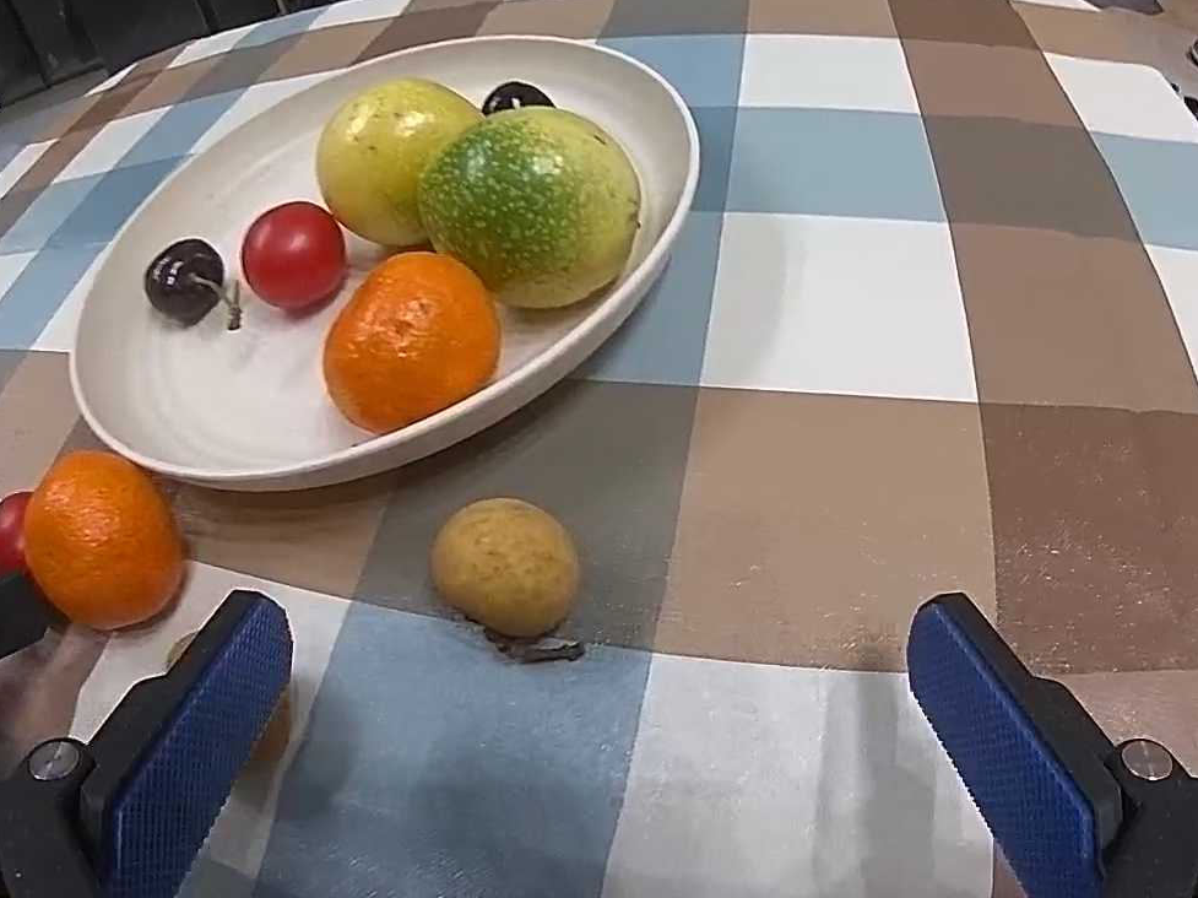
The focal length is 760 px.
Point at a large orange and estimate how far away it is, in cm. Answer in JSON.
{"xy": [417, 337], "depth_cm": 15.9}
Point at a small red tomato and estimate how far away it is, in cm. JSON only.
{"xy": [294, 244], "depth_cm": 20.4}
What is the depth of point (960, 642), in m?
0.093
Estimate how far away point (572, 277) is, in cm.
18.1
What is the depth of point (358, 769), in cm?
13.2
